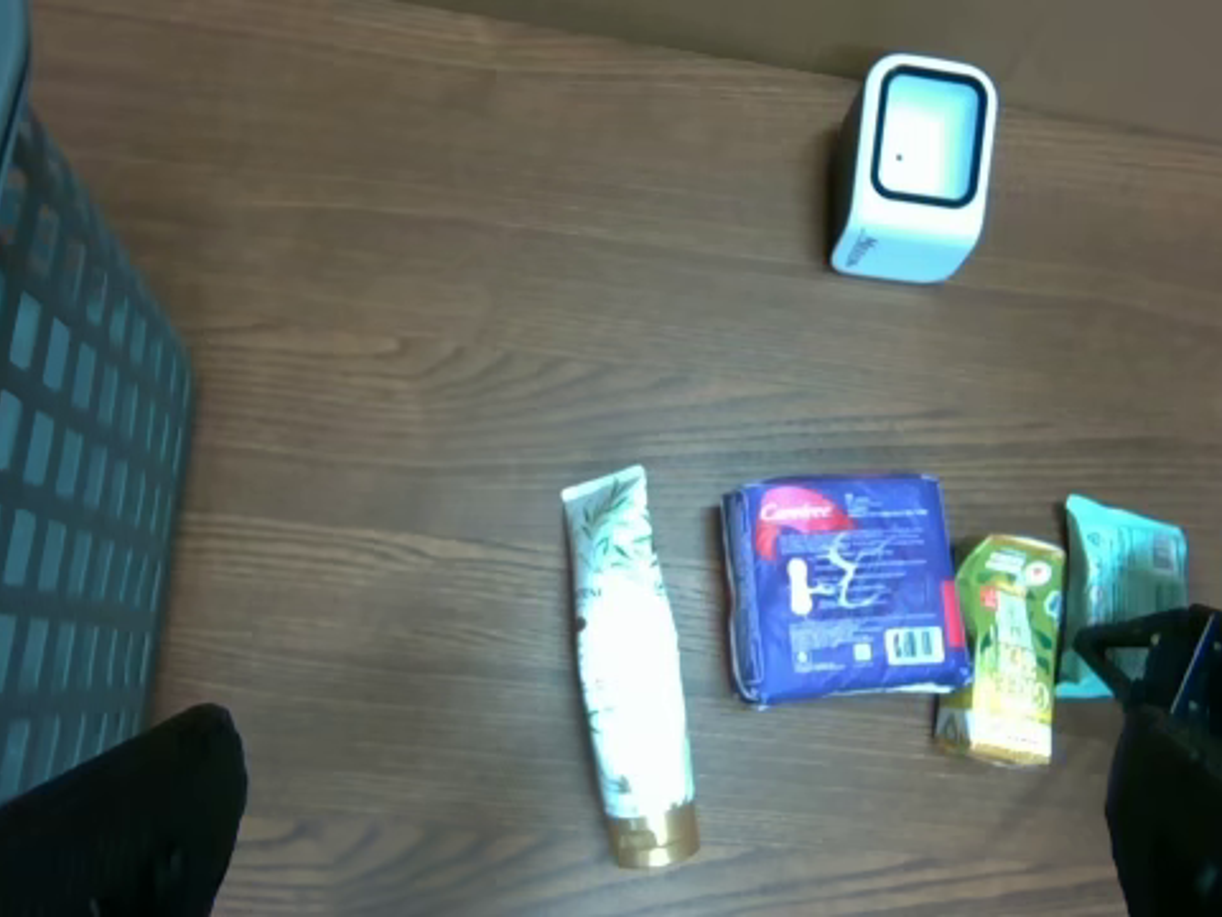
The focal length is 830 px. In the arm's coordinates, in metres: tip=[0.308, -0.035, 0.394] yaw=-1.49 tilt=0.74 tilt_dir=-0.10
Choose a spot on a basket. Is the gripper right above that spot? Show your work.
Basket: at (16, 411)
Spot straight below the gripper: (542, 700)
Error right in the picture ≈ -0.193 m
Error up in the picture ≈ 0.097 m
Picture right, in the arm's axes = (cos(yaw), sin(yaw)) = (cos(-1.49), sin(-1.49)) = (0.081, -0.997)
Picture up, in the arm's axes = (-sin(yaw), cos(yaw)) = (0.997, 0.081)
Move = error right · picture right + error up · picture up = -0.193 · (0.081, -0.997) + 0.097 · (0.997, 0.081) = (0.081, 0.200) m
Goal = tip + move = (0.308, -0.035) + (0.081, 0.200) = (0.389, 0.165) m
Distance to move = √(0.081² + 0.200²) = 0.216 m
Lined up (within 0.02 m)? 0.216 ≥ 0.02, so no
